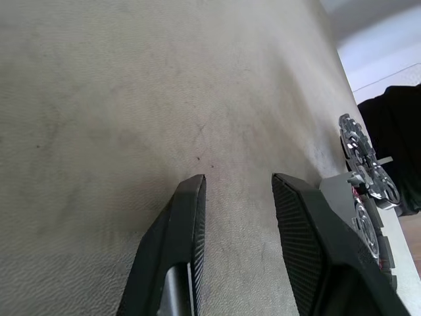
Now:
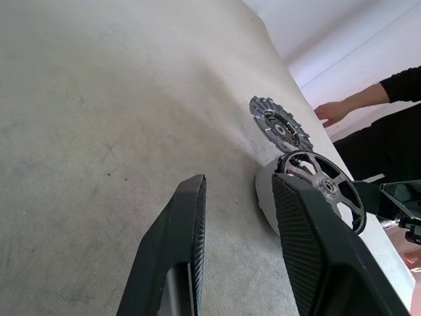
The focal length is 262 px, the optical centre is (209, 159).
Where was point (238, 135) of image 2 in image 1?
[303, 136]
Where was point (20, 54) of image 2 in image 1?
[129, 8]
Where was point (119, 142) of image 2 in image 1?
[208, 124]
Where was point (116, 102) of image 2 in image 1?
[207, 78]
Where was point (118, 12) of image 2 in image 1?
out of view
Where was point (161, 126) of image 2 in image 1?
[243, 113]
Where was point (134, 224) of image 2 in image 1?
[218, 218]
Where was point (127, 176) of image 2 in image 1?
[214, 163]
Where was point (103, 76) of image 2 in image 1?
[198, 47]
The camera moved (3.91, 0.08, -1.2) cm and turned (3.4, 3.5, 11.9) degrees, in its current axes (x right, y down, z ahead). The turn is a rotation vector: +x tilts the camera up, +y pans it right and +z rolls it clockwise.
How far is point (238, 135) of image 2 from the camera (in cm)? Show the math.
Same point in image 1: (303, 136)
Lens distortion: small
Corrected for the turn = (303, 136) rotated by (-3.4, -3.5, -11.9) degrees = (280, 135)
Parallax in x = 280 − 238 = 42 px
Pixels from centre = 280 − 209 = 71 px
Depth = (focal length × move right − pixels from centre × move ahead) / parallax = (262 × 3.91 − 71 × (-1.2)) / 42 = (1024.42 − (-85.2)) / 42 = 1109.62 / 42 = 26.4 cm
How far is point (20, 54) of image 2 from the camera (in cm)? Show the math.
Same point in image 1: (129, 8)
Lens distortion: small
Corrected for the turn = (129, 8) rotated by (-3.4, -3.5, -11.9) degrees = (86, 46)
Parallax in x = 86 − 20 = 66 px
Pixels from centre = 86 − 209 = -123 px
Depth = (focal length × move right − pixels from centre × move ahead) / parallax = (262 × 3.91 − (-123) × (-1.2)) / 66 = (1024.42 − 147.6) / 66 = 876.82 / 66 = 13.3 cm
